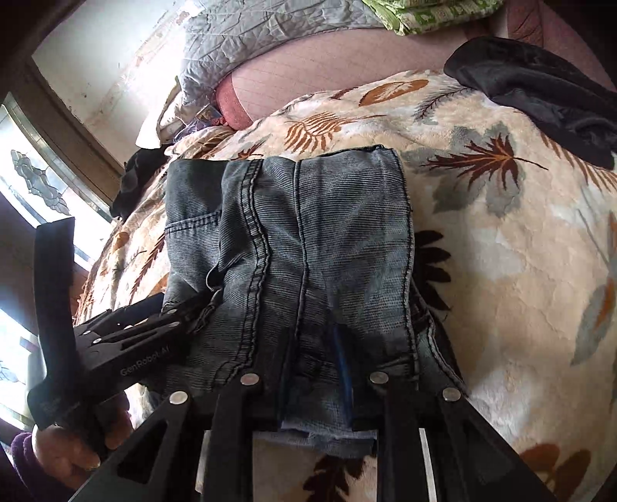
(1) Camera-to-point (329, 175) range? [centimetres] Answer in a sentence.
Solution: I'd say 14.0 cm.
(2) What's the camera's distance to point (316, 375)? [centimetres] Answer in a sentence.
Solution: I'd say 11.3 cm.
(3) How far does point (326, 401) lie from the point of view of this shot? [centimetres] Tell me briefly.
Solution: Depth: 9.9 cm.
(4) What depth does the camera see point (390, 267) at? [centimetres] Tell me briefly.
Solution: 11.6 cm from the camera.
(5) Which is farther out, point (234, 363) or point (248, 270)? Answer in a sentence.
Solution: The more distant is point (248, 270).
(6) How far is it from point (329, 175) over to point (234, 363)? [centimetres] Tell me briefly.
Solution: approx 12.6 cm
